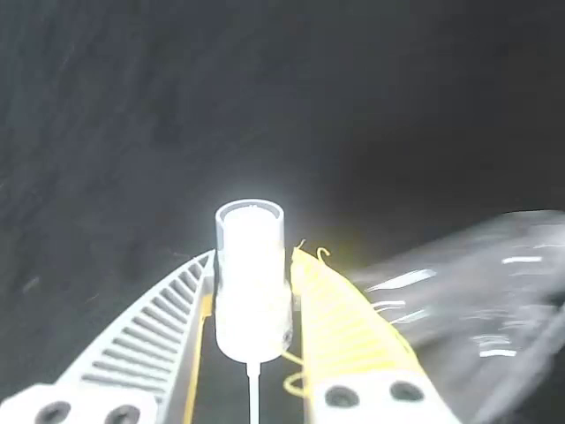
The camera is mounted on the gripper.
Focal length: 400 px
### Answer this for the image: the surface at x=85, y=367 closer to the camera than the surface at x=328, y=202? (Y/N)
Y

### Okay, the surface at x=172, y=92 versus the surface at x=323, y=344: which one's closer to the camera?
The surface at x=323, y=344

### How far into the scene is the surface at x=196, y=62, counting from the camera in centimeters?
About 18.8 cm

### Estimate depth: the surface at x=106, y=55. (Unit: centimeters)
About 18.9 cm

### What depth does the camera see the surface at x=47, y=60 at in centimeters?
About 19.2 cm

### Q: distance between the surface at x=328, y=202 and the surface at x=172, y=92 in centimeters?
About 9.4 cm

### If I drew a straight line from the surface at x=196, y=62 to the surface at x=47, y=60, how long would it be in centimeters?
About 7.2 cm

